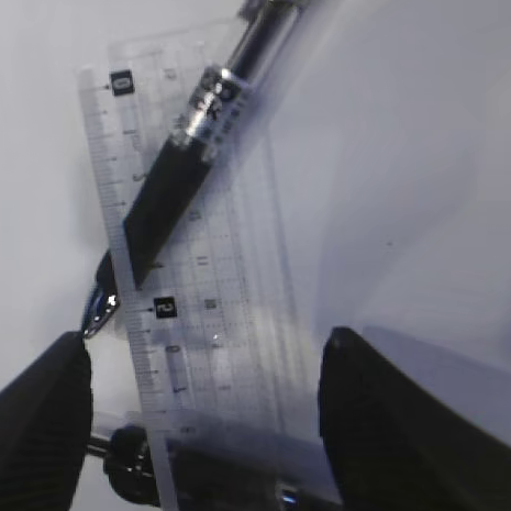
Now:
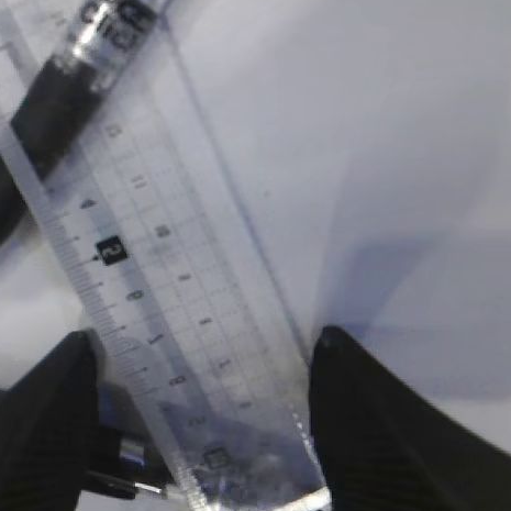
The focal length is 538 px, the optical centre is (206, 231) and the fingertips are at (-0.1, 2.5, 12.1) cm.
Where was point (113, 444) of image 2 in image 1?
[253, 481]
